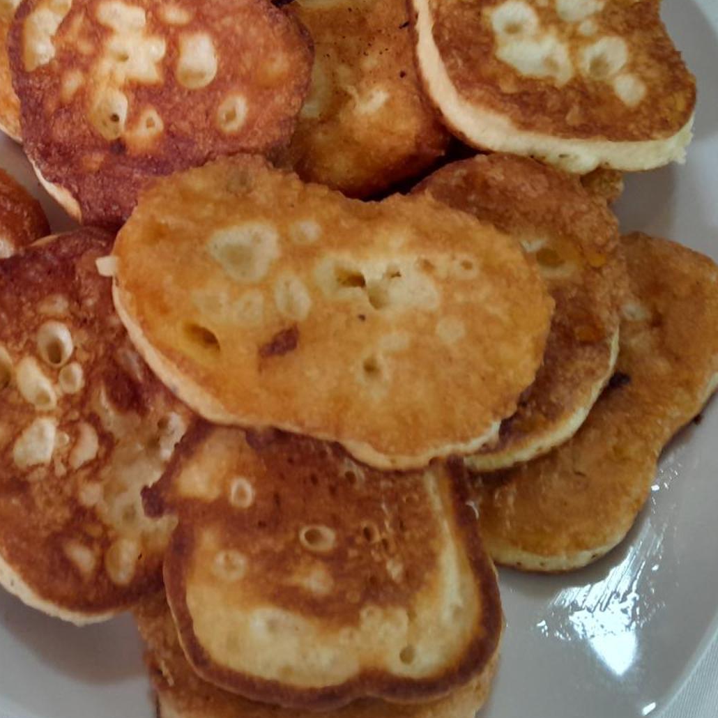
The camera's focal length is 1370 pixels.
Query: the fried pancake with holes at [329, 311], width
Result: approximately 5.7 cm
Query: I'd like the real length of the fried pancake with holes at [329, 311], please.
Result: approximately 10.7 cm
